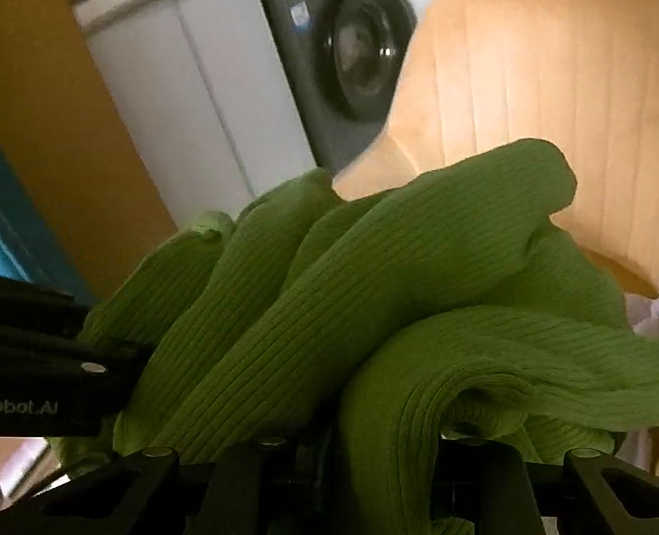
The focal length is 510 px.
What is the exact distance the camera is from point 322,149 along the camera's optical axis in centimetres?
160.4

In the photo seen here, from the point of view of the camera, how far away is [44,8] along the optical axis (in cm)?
83.1

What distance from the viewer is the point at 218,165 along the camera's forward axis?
134.3 centimetres

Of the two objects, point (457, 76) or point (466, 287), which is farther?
point (457, 76)

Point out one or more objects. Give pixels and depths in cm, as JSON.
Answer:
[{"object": "green garment", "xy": [393, 294], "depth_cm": 11.0}, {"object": "chair", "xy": [589, 84], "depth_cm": 56.6}]

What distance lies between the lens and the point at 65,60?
89.9 centimetres

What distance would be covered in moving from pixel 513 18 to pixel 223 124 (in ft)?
2.940

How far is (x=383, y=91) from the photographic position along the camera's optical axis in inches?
68.69

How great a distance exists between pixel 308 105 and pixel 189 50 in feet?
1.447

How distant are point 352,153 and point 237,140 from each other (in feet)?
1.522

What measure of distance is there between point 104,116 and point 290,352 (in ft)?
3.524

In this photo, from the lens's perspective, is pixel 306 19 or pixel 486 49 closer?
pixel 486 49

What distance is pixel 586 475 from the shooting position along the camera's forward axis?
72 mm

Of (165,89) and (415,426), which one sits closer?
(415,426)

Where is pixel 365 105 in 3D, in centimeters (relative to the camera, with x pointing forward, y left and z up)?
(168.3, -11.5, 54.5)

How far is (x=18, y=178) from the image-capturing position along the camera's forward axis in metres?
0.805

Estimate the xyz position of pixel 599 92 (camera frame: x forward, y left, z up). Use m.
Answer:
(0.562, -0.335, 0.224)

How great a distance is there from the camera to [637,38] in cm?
50.6
